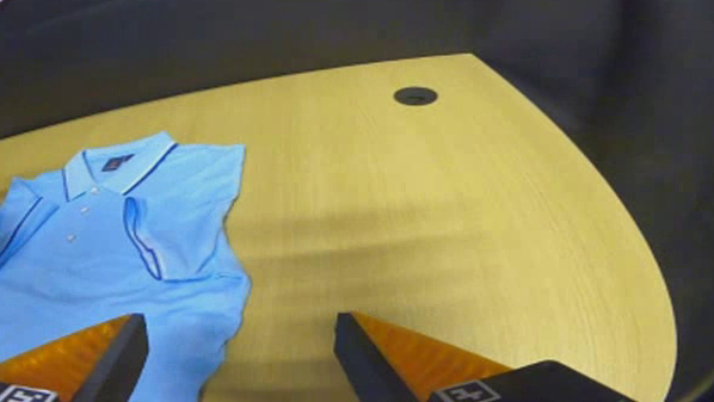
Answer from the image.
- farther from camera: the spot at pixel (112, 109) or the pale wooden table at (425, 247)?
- The spot at pixel (112, 109)
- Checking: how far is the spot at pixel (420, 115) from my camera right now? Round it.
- 47 cm
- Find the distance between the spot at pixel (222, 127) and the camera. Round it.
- 49 cm
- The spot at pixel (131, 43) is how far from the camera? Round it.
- 46 cm
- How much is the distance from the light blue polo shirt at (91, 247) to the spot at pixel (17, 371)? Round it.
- 32 cm
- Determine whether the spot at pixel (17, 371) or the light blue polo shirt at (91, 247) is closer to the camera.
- The spot at pixel (17, 371)
